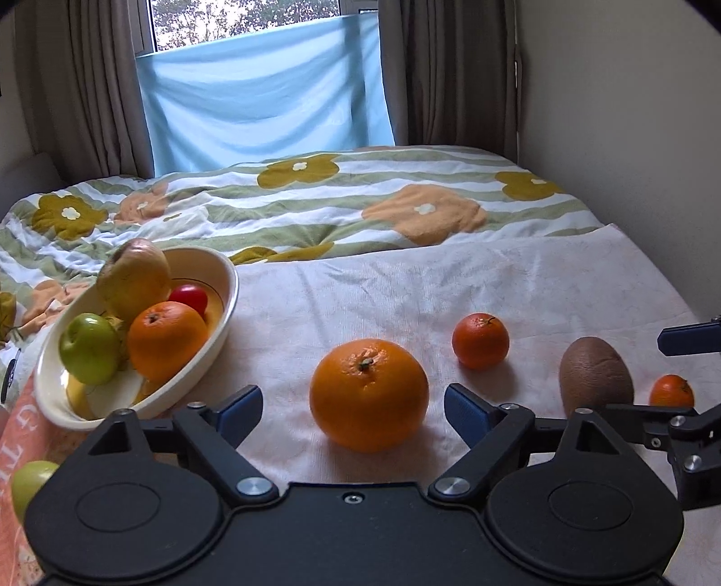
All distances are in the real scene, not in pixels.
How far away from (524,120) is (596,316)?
1262mm

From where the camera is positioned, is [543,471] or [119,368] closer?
[543,471]

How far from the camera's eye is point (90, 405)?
0.620ft

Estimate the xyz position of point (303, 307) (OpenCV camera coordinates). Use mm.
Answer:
(-39, -5, 258)

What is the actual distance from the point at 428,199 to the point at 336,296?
61.7cm

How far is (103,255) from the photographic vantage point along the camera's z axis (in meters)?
0.789

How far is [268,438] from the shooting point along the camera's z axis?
0.178 m

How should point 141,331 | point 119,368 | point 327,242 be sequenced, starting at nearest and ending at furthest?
point 141,331 < point 119,368 < point 327,242

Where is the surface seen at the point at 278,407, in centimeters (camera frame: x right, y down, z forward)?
(-4.5, 5.6, 19.3)

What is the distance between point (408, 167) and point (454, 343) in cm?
89.6

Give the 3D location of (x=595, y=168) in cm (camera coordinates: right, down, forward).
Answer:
(75.4, -45.5, 77.1)

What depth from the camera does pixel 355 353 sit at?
134 mm

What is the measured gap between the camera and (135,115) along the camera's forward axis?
106.8cm

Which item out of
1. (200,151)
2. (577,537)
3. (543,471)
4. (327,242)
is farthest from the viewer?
(200,151)

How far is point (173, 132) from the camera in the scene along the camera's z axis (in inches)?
48.75

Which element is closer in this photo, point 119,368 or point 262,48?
point 119,368

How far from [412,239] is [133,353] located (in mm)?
573

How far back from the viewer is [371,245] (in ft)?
2.090

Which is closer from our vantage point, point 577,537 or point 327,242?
point 577,537

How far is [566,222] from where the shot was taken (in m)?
0.627

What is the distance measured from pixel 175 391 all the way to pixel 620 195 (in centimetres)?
109.1

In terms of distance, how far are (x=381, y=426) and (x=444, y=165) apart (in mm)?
1026

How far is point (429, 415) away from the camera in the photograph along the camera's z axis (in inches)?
7.19
